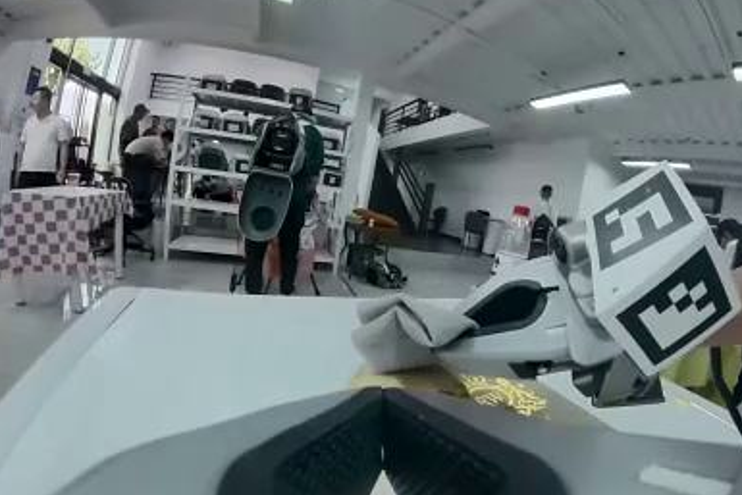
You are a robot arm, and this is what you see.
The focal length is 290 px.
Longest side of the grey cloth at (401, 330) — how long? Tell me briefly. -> Physically, the grey cloth at (401, 330) is about 93mm in length.
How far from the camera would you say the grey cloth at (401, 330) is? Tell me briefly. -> The camera is separated from the grey cloth at (401, 330) by 214mm.
